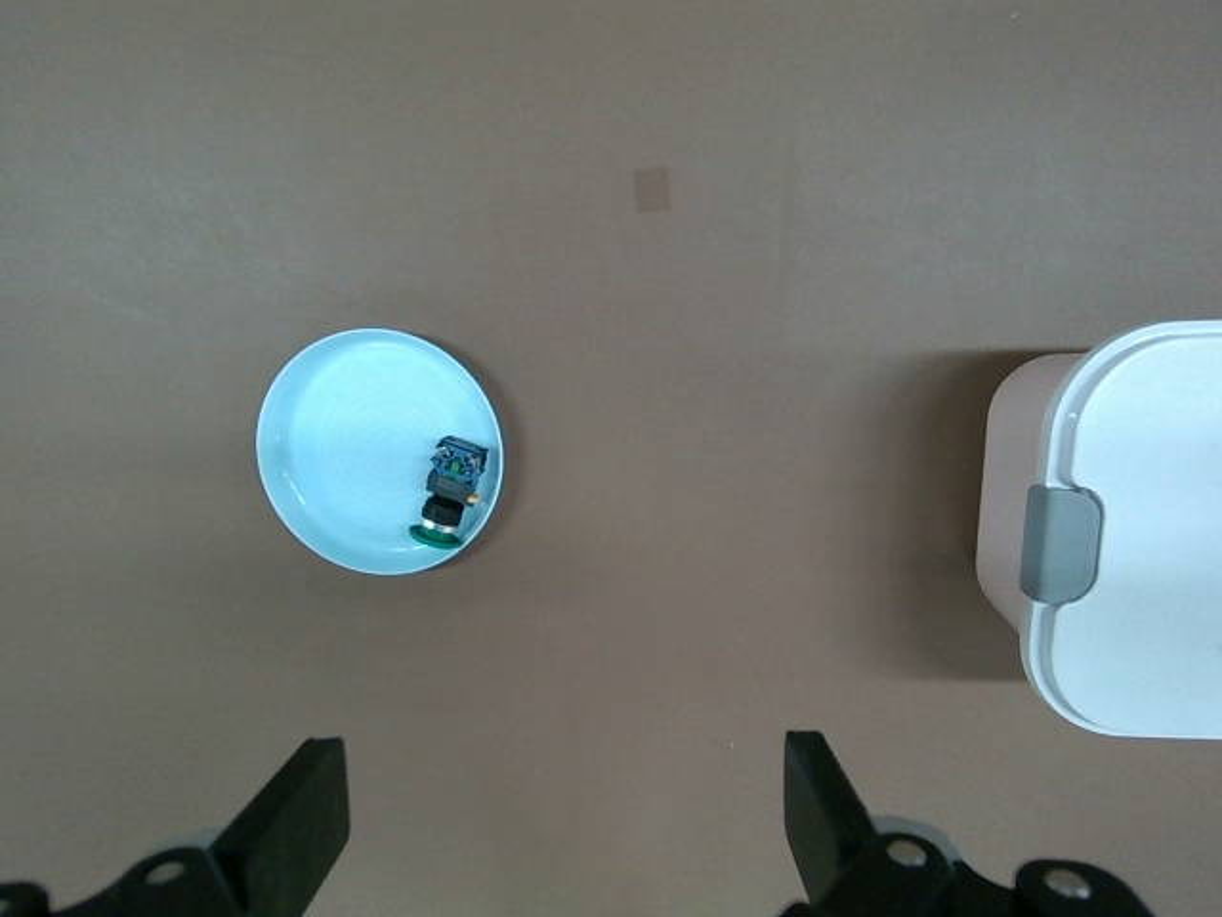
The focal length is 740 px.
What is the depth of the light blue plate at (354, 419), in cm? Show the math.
Real size ~ 18.5 cm
Opposite edges: (290, 362), (468, 540)
Size in the image = sqrt((468 - 290)**2 + (540 - 362)**2) = 252 px
Depth = focal length * real size / size in the image = 740 * 18.5 / 252 = 54.3 cm
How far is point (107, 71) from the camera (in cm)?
52.1
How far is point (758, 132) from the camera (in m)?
0.51
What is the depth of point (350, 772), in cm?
61.7
